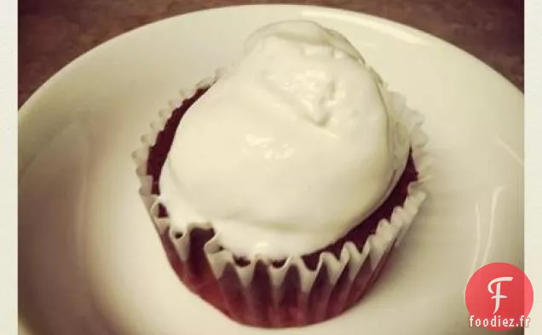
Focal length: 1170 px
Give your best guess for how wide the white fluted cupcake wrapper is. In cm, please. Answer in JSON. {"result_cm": 6.6}
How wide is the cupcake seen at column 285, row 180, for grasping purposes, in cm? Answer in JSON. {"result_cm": 7.1}
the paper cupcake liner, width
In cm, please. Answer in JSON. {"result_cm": 6.5}
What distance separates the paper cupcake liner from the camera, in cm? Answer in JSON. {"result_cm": 28.1}
